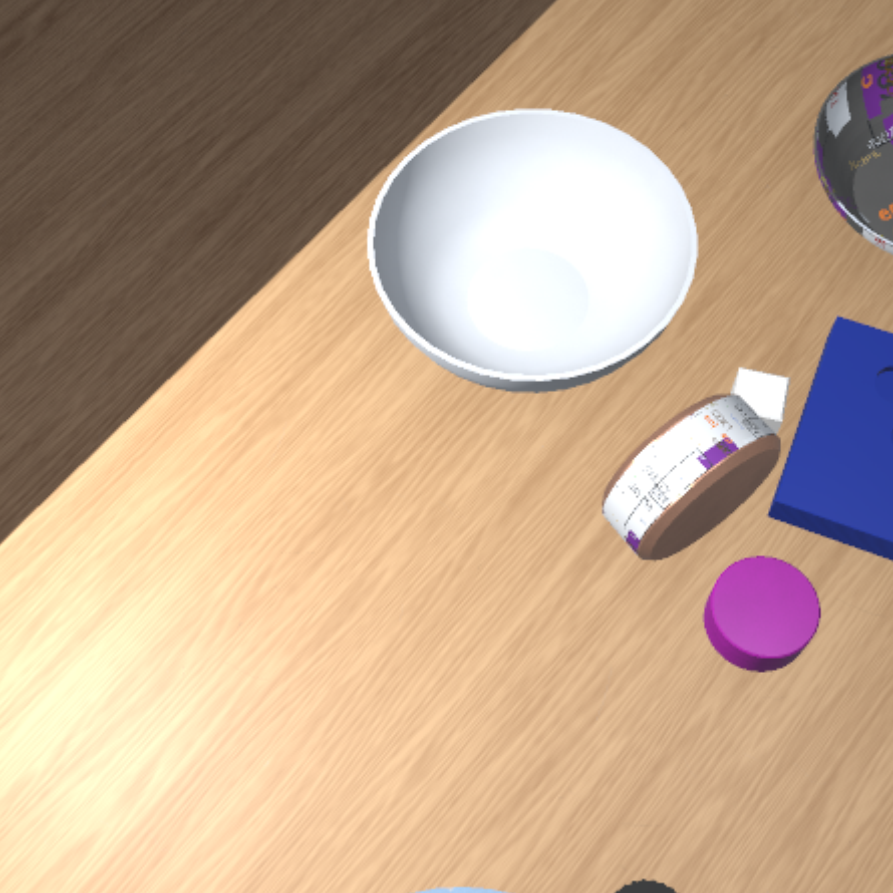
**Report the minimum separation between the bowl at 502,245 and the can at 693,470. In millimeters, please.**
45

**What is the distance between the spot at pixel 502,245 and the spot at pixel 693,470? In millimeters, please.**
208

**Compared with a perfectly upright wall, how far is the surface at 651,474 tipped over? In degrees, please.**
51

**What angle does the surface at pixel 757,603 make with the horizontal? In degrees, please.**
0

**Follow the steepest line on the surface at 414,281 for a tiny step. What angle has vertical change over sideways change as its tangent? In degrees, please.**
47

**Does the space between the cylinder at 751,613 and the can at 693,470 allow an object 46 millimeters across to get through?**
no

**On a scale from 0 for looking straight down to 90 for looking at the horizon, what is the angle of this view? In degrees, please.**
26

